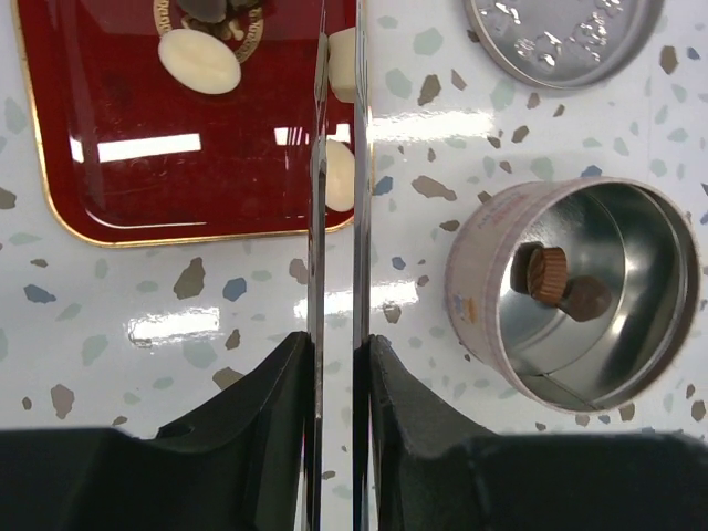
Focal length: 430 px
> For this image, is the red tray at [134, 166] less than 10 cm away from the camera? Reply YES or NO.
NO
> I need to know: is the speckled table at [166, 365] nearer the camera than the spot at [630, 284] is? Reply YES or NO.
YES
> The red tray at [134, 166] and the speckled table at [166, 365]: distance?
about 11.6 cm
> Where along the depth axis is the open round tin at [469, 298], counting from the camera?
about 25.0 cm
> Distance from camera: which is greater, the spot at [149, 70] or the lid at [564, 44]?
the lid at [564, 44]
